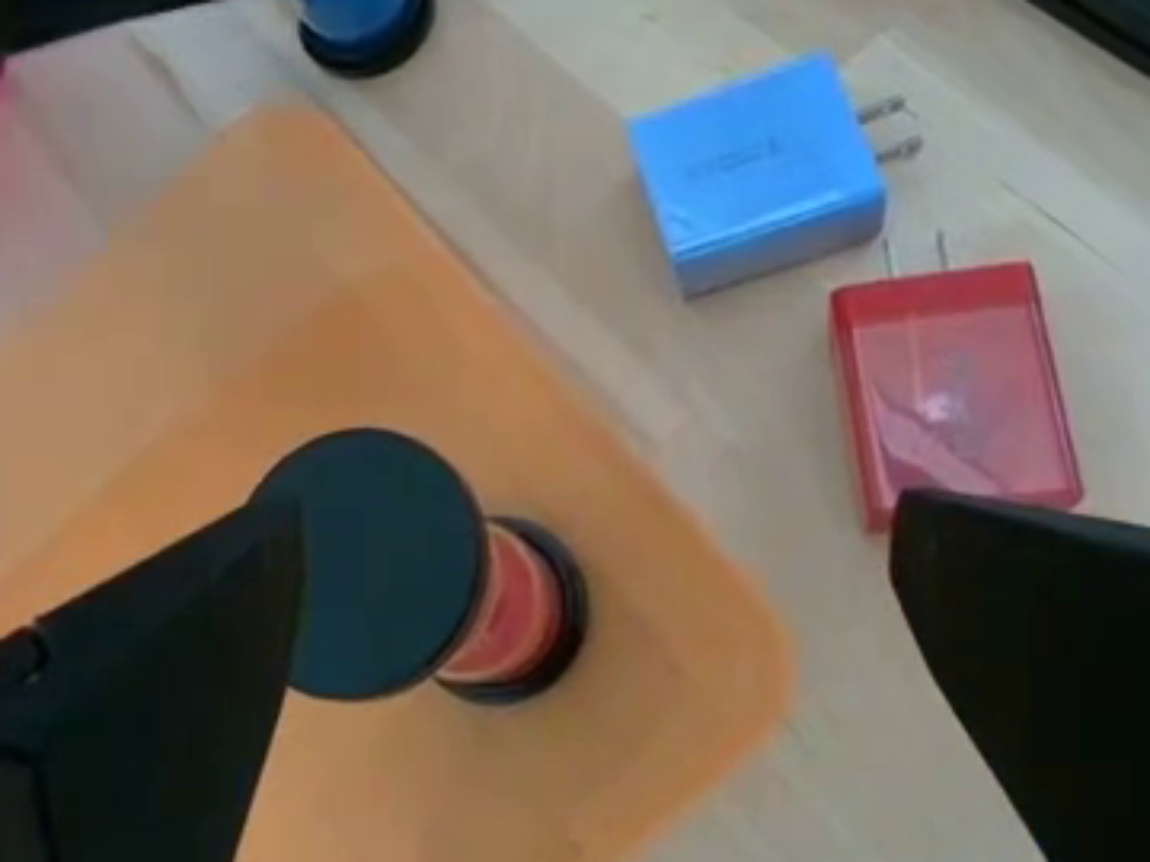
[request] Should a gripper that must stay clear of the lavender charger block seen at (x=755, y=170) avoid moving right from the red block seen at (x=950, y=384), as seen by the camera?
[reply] No
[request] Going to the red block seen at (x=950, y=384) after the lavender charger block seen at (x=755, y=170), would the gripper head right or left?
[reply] Right
